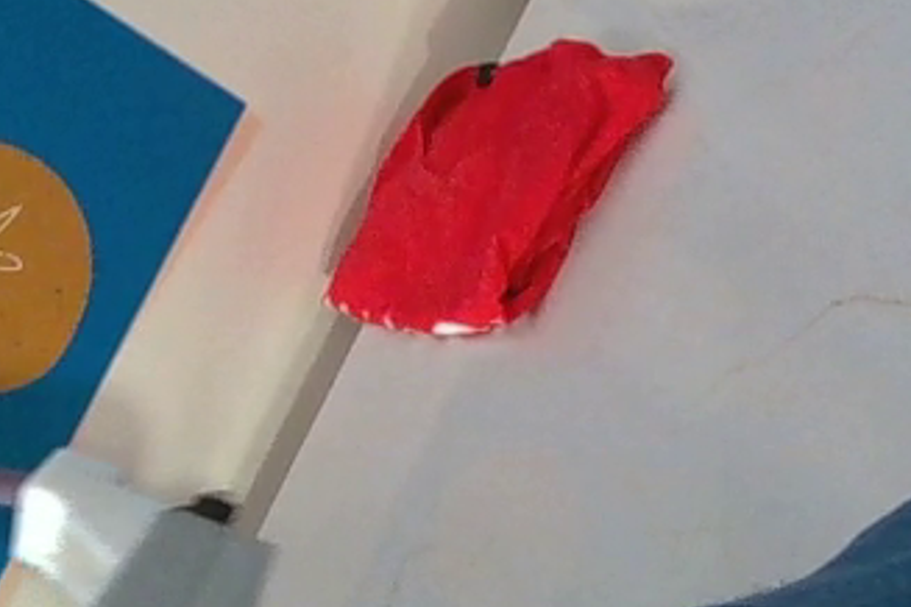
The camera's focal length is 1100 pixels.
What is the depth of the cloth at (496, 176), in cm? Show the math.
True span ≈ 19.8 cm
Edges: (403, 329), (580, 42)
Span in the image = sqrt((580 - 403)^2 + (329 - 42)^2) = 337 px
Depth = focal length * true span / span in the image = 1100 * 19.8 / 337 = 64.6 cm
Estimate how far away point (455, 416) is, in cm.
62.3
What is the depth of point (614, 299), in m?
0.551
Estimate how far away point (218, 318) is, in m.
0.777
